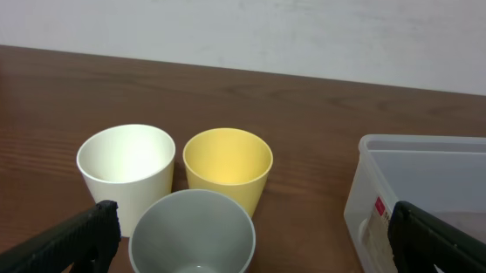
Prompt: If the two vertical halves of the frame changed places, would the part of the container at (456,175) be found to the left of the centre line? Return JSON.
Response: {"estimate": "yes"}

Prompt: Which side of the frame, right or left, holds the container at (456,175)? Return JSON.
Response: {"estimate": "right"}

